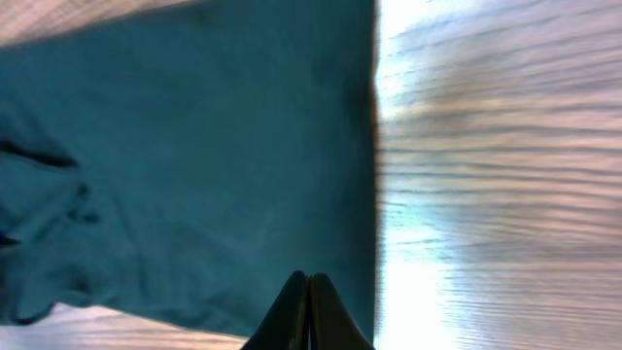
**Question:** Tell me the distance from the viewpoint to the point at (535, 86).
(A) 0.130 m
(B) 0.059 m
**Answer:** (A) 0.130 m

**Question:** Could you check which is nearer to the camera, the point at (576, 304) or the point at (35, 91)?
(A) the point at (576, 304)
(B) the point at (35, 91)
**Answer:** (A) the point at (576, 304)

**Question:** Are the camera and the point at (292, 252) separated by more than 0.1 m?
(A) Yes
(B) No
**Answer:** (A) Yes

